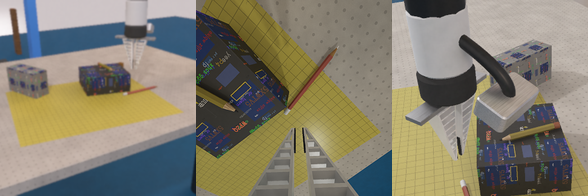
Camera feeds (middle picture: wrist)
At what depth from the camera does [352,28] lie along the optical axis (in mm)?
156

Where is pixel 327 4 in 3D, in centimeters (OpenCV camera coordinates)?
(4.5, -12.7, 14.6)

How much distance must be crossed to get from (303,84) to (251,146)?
7.27 inches

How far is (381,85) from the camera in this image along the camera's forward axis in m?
0.187

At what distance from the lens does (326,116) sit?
8.38 inches

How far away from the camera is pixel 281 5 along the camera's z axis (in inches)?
5.84

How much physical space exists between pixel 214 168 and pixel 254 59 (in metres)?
0.302

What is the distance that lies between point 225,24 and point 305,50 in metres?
0.114

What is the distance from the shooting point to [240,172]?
28.3 cm

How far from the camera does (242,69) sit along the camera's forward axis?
0.398 ft

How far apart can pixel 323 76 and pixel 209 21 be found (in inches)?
6.28

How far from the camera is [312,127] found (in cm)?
22.4

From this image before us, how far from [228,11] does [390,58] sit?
0.251 meters

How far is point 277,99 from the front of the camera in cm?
13.4

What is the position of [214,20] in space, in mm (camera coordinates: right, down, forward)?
(-91, -90, 127)

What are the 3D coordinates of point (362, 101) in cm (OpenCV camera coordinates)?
(12.8, 0.7, 19.9)

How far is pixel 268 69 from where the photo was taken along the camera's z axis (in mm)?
177
